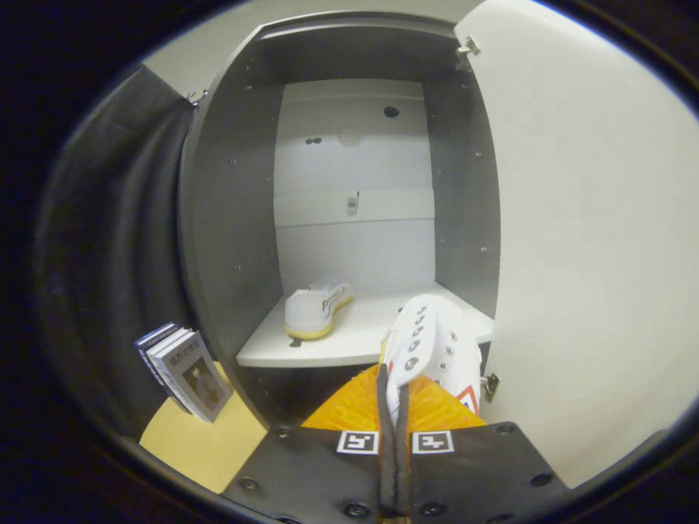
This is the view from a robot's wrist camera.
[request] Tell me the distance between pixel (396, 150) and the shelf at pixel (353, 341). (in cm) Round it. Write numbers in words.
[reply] forty-six centimetres
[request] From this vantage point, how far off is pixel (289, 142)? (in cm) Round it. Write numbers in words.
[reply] forty-seven centimetres
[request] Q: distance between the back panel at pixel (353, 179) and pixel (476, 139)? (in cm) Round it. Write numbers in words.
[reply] twenty-seven centimetres
